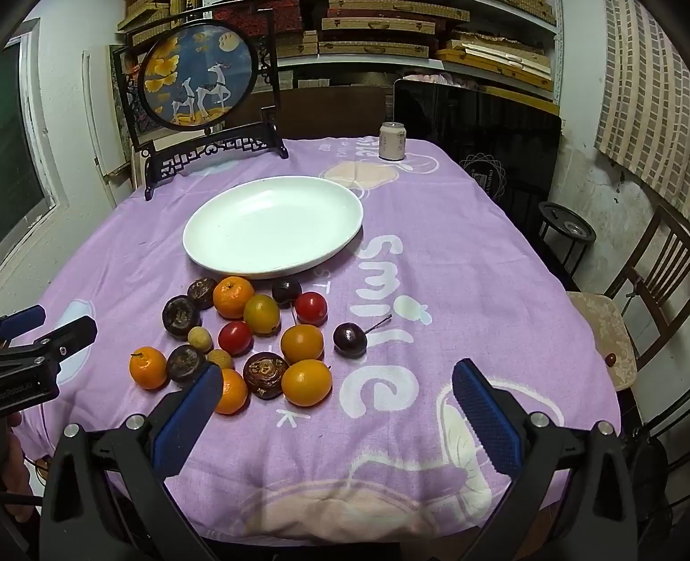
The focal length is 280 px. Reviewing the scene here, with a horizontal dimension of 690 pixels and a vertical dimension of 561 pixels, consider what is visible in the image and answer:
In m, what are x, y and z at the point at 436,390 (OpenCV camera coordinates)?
(0.077, 0.092, 0.208)

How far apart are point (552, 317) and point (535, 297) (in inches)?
1.38

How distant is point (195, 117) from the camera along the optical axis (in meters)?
0.526

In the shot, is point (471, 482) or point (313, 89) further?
point (313, 89)

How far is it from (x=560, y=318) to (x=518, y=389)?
0.120 metres

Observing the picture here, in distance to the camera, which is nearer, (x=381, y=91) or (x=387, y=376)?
(x=387, y=376)

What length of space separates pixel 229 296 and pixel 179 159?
1.865ft

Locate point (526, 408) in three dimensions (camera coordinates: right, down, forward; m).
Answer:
(0.159, 0.111, 0.182)

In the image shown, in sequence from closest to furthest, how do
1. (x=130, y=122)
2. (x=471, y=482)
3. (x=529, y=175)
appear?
(x=471, y=482) → (x=130, y=122) → (x=529, y=175)

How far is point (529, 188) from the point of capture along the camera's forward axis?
1260mm

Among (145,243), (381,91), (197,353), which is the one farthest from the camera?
(381,91)

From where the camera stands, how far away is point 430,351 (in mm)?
238

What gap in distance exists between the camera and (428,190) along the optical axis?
47.5cm

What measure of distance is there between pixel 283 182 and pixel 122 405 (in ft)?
1.365

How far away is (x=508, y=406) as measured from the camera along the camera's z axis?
0.231ft

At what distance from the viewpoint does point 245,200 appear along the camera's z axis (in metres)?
0.433

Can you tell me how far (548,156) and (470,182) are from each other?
3.921 feet

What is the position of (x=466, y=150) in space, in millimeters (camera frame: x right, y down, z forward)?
(614, -655, 1181)

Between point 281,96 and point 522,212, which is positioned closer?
point 281,96

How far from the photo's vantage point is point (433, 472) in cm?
15.3

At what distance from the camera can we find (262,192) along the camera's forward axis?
447 millimetres

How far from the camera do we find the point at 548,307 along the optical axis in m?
0.260

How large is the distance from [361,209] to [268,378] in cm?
25.3
